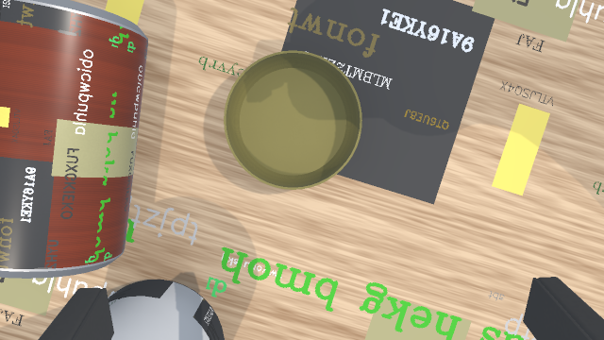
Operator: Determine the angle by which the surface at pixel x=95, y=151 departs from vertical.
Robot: 34°
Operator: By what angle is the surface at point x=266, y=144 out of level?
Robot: 0°
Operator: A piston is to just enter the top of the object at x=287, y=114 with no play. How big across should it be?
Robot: 6.8 centimetres
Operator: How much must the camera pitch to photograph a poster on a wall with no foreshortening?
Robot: 86°
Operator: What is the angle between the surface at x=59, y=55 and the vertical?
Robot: 63°
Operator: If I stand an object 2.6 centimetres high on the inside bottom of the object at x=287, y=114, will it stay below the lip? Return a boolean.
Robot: false
